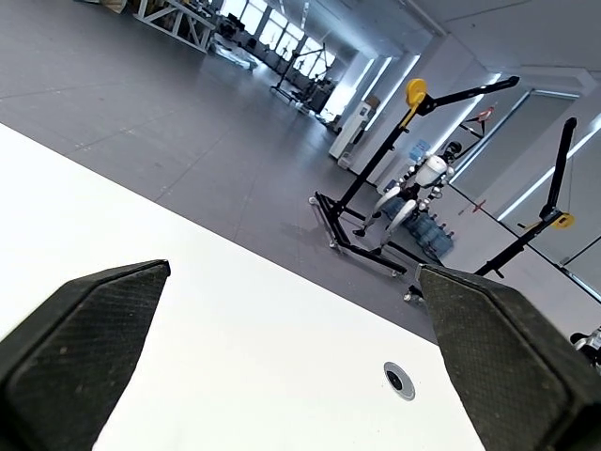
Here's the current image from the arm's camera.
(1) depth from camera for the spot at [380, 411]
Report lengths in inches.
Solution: around 14.6in
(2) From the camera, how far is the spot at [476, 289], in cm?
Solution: around 7.0cm
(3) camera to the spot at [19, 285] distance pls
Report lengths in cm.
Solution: around 24.6cm
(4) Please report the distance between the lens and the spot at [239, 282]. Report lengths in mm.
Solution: around 402mm
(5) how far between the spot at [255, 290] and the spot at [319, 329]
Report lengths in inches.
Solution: around 4.4in
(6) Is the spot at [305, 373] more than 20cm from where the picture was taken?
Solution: yep
